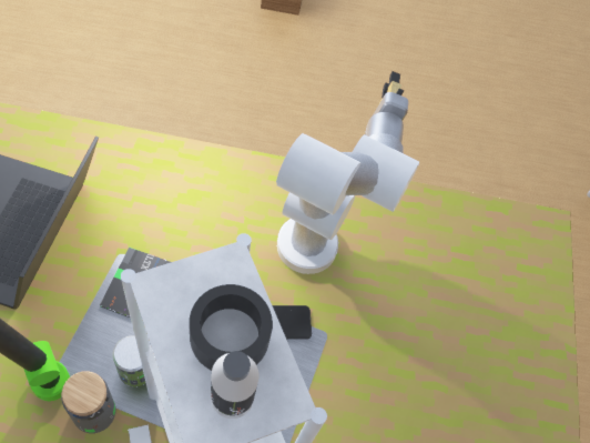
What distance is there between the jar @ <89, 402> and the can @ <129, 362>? 0.11 m
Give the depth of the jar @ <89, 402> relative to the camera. It's about 1.25 m away.
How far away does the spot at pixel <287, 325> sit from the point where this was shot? The depth is 1.52 m.
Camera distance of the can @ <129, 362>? Approximately 1.33 m.
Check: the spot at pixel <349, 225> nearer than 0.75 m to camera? no
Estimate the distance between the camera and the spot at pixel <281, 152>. Roughly 2.88 m from the viewpoint.
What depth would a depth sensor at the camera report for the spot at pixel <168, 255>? That's 1.58 m.
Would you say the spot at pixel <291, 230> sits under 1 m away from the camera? no
